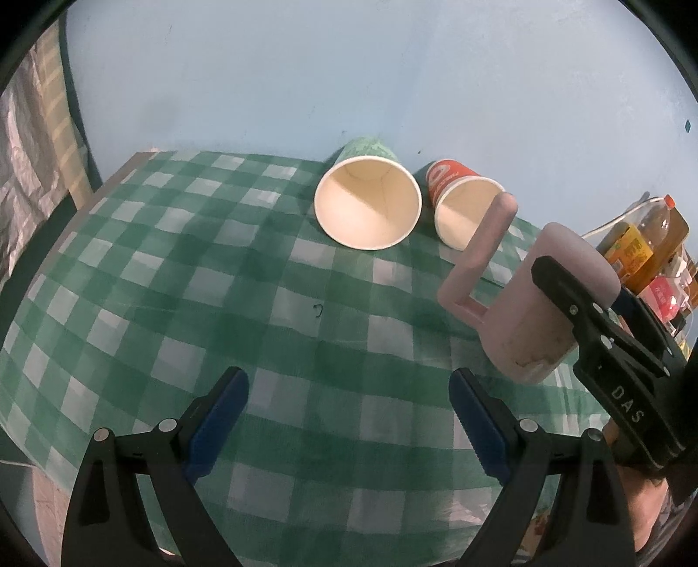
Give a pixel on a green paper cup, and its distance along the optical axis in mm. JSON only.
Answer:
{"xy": [369, 201], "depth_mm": 268}

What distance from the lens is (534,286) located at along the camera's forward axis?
4.99 inches

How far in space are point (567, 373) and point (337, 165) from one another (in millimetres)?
311

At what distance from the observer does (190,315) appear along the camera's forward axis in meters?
0.161

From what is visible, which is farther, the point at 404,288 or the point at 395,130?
the point at 395,130

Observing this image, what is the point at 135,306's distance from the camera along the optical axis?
5.97 inches

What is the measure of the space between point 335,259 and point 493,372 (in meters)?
0.164

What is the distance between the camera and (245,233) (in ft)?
0.707

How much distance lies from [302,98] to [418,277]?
0.243 m

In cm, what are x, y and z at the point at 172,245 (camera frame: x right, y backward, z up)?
(-14.7, -18.9, 4.1)

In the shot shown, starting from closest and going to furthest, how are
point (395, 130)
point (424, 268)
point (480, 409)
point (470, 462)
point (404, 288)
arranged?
1. point (480, 409)
2. point (470, 462)
3. point (404, 288)
4. point (424, 268)
5. point (395, 130)

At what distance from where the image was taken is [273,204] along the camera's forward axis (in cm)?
24.6

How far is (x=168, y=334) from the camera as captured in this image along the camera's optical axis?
14.9cm

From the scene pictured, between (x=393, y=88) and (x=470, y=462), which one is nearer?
(x=470, y=462)

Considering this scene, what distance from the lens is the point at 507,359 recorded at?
14.8 cm

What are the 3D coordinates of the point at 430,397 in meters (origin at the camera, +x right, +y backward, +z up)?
(0.057, -0.169, -0.071)

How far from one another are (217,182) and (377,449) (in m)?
0.288

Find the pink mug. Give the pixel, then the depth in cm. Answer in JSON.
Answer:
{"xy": [536, 314], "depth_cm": 12.7}

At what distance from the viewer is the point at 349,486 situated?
0.125 meters

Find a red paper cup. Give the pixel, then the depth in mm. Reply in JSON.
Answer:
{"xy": [462, 204], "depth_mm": 267}
